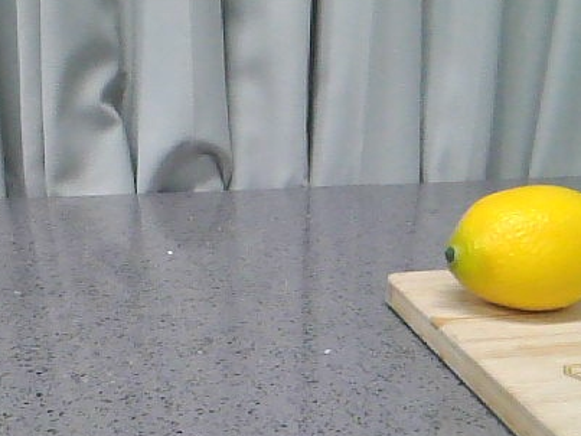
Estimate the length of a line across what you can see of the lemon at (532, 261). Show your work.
Actual span: about 6.3 cm
Edge pixels: (532, 185), (532, 309)
Apparent span = 309 - 185 = 124 px
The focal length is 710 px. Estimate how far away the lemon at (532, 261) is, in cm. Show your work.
Distance = focal length * actual span / apparent span = 710 * 6.3 / 124 = 36.1 cm
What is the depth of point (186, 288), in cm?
46.2
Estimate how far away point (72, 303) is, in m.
0.440
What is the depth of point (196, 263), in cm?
50.9
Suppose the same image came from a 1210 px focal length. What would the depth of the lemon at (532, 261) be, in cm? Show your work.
Distance = focal length * actual span / apparent span = 1210 * 6.3 / 124 = 61.5 cm
